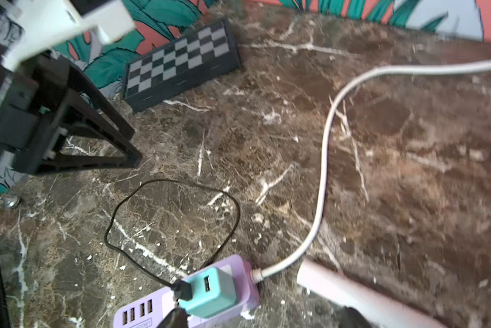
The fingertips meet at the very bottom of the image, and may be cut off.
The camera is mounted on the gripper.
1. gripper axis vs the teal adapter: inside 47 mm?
no
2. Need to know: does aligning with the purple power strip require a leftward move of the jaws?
yes
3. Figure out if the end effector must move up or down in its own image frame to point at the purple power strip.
down
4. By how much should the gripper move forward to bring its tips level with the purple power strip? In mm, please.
106
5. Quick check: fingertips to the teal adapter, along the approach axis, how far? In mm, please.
90
